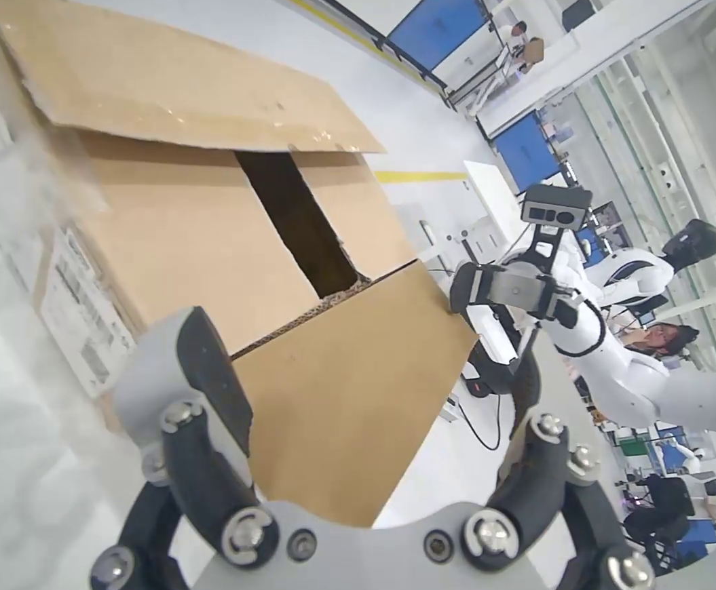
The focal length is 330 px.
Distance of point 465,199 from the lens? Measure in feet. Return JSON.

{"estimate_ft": 12.6}

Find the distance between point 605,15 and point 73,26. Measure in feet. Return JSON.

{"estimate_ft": 28.1}

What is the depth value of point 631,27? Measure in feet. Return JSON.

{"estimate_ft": 17.4}

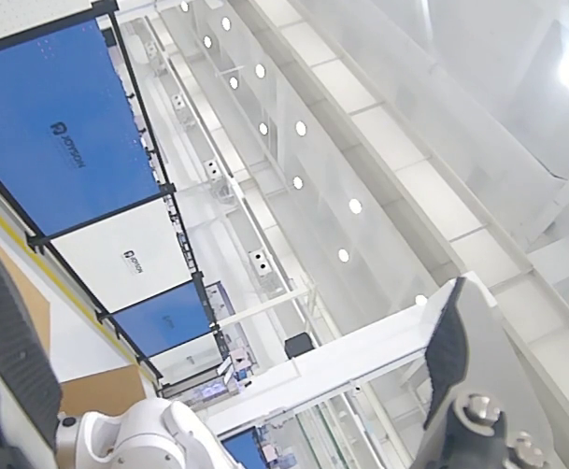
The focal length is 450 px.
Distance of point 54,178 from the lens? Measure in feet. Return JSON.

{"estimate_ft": 9.3}

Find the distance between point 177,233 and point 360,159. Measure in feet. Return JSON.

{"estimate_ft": 24.6}

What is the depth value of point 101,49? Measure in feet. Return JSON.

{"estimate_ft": 7.8}

